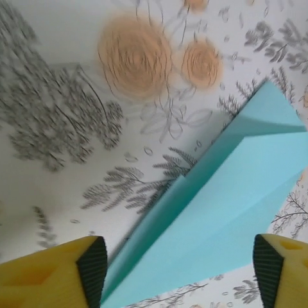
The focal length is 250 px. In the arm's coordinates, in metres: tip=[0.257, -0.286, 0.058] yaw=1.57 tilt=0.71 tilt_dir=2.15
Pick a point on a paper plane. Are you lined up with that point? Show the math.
Paper plane: pixel (237, 193)
Spot straight below the gripper: (128, 215)
Error right in the picture ≈ 0.073 m
Error up in the picture ≈ 0.002 m
Picture right, in the arm's axes = (cos(yaw), sin(yaw)) = (cos(1.57), sin(1.57)) = (0.001, 1.000)
Picture up, in the arm's axes = (-sin(yaw), cos(yaw)) = (-1.000, 0.001)
Move = error right × picture right + error up × picture up = 0.073 × (0.001, 1.000) + 0.002 × (-1.000, 0.001) = (-0.002, 0.073) m
Target = tip + move = (0.257, -0.286) + (-0.002, 0.073) = (0.255, -0.213) m
Length of the move = √((-0.002)² + 0.073²) = 0.073 m
Lined up (within 0.02 m)? 0.073 ≥ 0.02, so no
